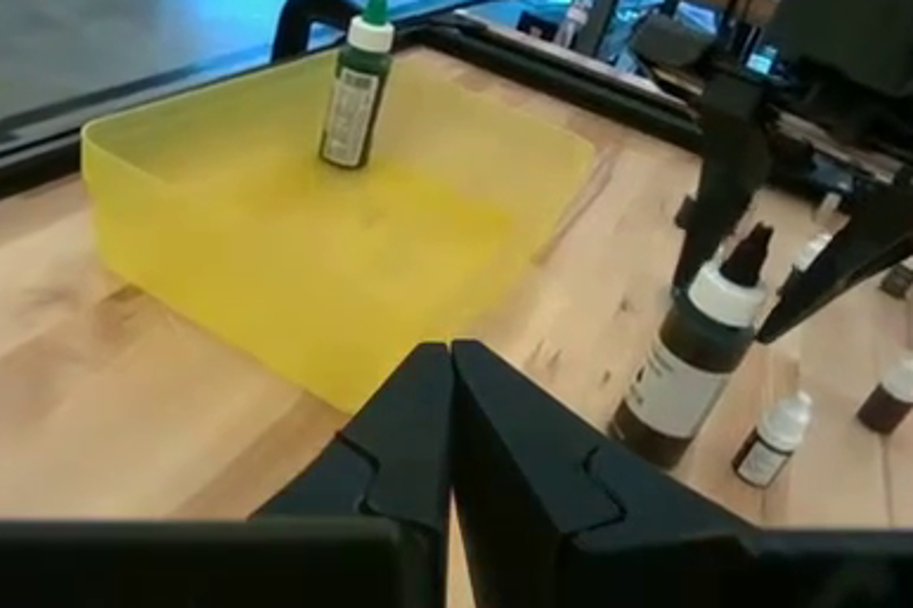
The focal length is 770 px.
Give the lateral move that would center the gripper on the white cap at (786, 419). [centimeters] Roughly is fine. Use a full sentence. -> The lateral shift required before the jaws line up with the white cap at (786, 419) is 17 centimetres right.
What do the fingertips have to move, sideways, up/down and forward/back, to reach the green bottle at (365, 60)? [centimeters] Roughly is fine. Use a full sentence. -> Along the gripper's own axes, the green bottle at (365, 60) is offset from the fingertips by 2 centimetres left, 0 centimetres up and 40 centimetres forward.
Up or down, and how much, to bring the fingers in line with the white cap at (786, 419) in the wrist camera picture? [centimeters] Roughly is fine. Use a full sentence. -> The TCP, moving up or down in the tool frame to center on the white cap at (786, 419), needs to go 13 centimetres down.
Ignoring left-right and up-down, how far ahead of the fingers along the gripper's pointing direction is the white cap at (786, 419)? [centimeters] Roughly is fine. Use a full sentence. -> The along-axis distance from the fingertips to the white cap at (786, 419) works out to 19 centimetres.
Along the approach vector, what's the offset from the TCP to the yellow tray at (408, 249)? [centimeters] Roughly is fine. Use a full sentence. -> Counting only the direction the gripper points, the yellow tray at (408, 249) is ahead of the jaw tips by 32 centimetres.
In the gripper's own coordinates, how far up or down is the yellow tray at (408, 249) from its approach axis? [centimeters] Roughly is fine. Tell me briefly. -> It's 10 centimetres down.
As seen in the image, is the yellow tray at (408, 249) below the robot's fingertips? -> No.
